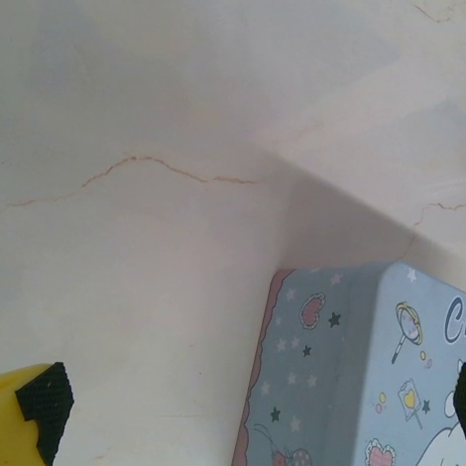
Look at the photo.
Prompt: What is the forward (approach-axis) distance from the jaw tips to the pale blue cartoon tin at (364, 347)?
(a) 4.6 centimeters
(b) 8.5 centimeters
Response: (a) 4.6 centimeters

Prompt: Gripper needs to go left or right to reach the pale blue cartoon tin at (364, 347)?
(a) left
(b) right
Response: (b) right

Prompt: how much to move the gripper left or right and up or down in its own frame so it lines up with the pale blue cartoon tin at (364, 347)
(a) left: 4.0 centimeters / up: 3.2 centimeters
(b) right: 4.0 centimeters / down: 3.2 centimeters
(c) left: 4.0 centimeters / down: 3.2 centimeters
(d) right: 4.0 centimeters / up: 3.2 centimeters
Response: (b) right: 4.0 centimeters / down: 3.2 centimeters

